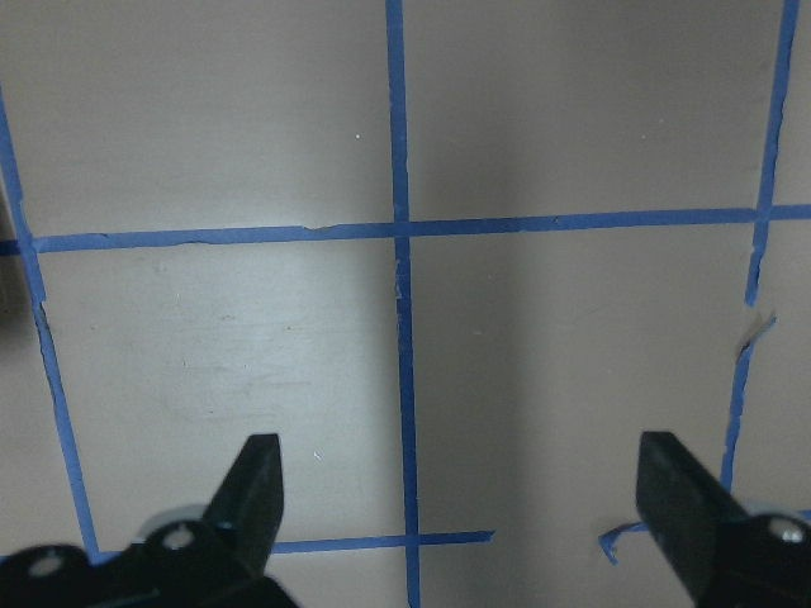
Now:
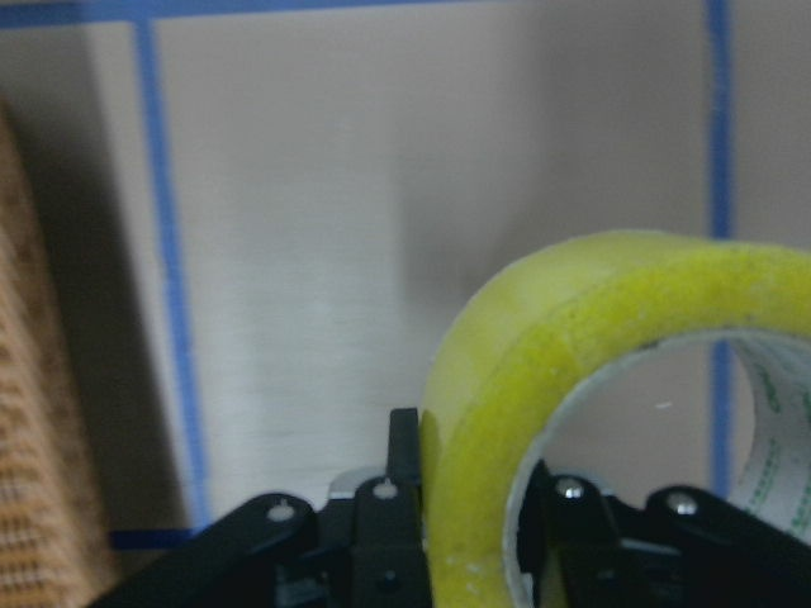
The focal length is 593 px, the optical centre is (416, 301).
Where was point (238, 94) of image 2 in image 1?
out of view
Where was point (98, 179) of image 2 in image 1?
out of view
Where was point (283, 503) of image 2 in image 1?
on the gripper
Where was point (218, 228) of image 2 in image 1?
out of view
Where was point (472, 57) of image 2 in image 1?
out of view
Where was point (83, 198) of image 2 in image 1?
out of view
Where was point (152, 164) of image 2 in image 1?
out of view
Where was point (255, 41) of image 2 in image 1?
out of view
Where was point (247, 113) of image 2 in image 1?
out of view
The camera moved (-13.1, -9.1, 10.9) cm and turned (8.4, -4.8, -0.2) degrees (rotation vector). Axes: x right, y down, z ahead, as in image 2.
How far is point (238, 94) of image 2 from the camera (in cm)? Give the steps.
Match in image 1: out of view, so can't triangulate
Estimated depth: about 25.7 cm
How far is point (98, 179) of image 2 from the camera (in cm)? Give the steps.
Match in image 1: out of view, so can't triangulate
Estimated depth: about 26.2 cm
